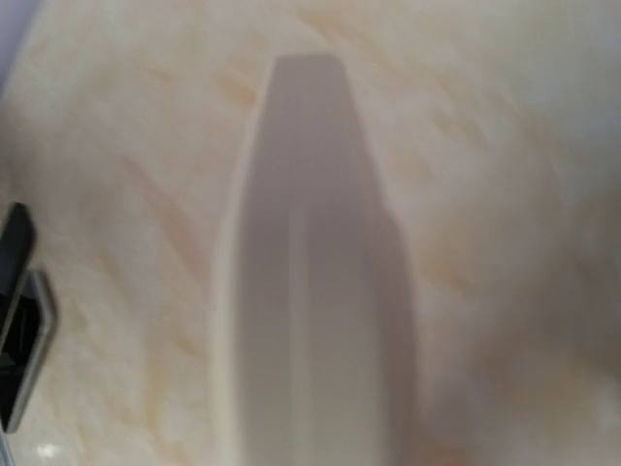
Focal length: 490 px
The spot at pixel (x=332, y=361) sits 8 in from the camera.
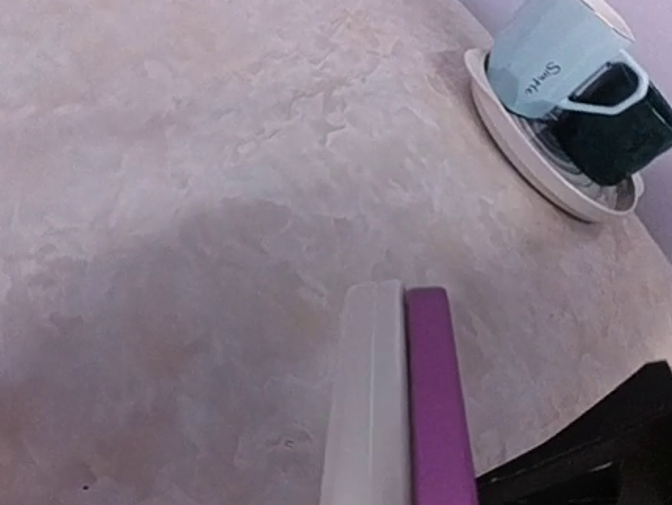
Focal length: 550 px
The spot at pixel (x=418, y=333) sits 3 in from the camera.
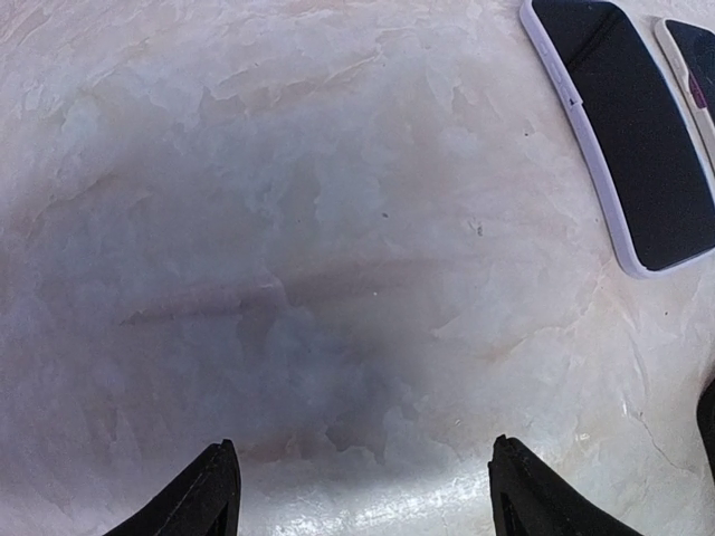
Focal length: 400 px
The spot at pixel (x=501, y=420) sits 5 in from the camera.
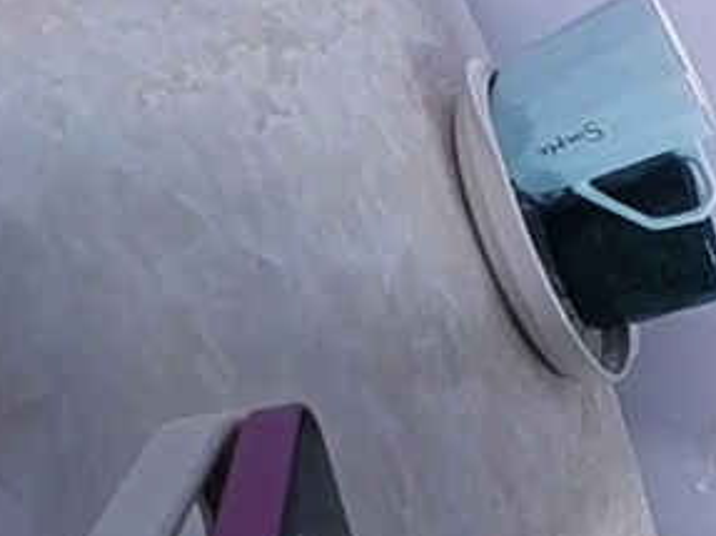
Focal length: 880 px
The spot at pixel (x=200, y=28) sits 11 in from the camera.
